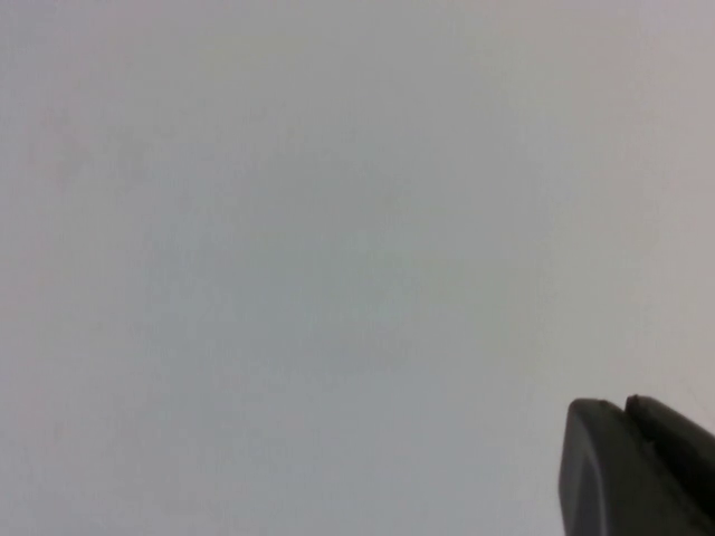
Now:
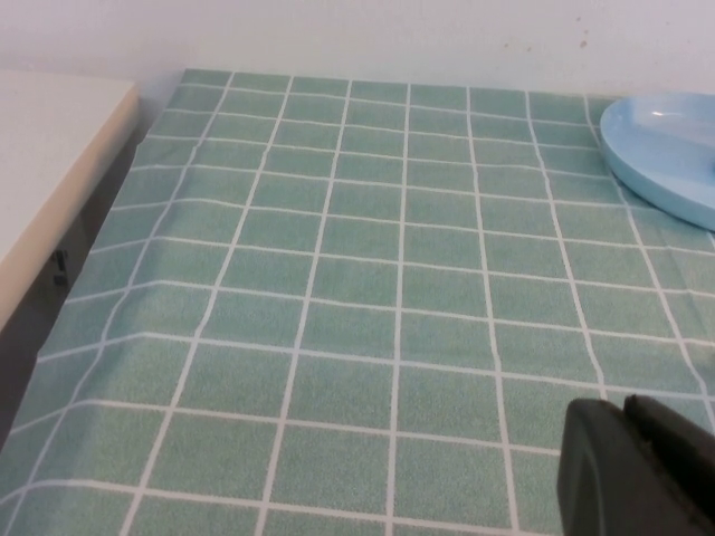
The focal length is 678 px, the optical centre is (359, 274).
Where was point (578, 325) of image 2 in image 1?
out of view
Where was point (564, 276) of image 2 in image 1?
out of view
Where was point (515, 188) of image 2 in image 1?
out of view
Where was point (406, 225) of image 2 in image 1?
out of view
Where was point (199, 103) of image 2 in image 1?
out of view
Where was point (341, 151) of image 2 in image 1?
out of view
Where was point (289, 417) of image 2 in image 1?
out of view
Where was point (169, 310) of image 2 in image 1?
out of view
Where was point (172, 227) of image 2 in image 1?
out of view
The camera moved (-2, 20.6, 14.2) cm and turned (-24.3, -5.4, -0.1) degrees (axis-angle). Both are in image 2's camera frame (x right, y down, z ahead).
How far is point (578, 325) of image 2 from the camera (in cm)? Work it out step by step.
In image 1: out of view, so can't triangulate
Depth ≈ 37.1 cm
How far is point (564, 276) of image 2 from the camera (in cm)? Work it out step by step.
In image 1: out of view, so can't triangulate
Depth ≈ 40.5 cm
